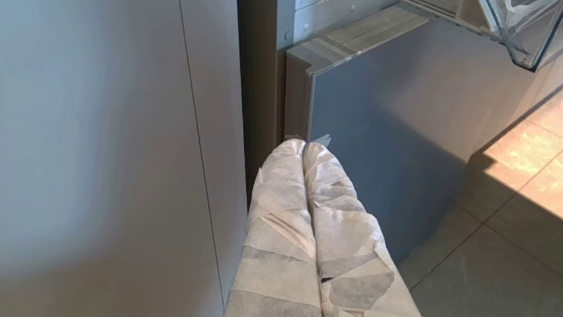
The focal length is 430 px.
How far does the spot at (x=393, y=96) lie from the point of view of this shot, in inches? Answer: 24.5in
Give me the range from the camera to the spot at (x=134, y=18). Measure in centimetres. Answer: 38.4cm
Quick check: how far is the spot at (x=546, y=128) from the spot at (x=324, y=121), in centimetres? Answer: 155.4cm
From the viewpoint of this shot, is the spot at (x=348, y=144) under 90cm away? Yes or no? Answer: yes
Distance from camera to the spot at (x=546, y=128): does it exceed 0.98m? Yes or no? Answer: yes
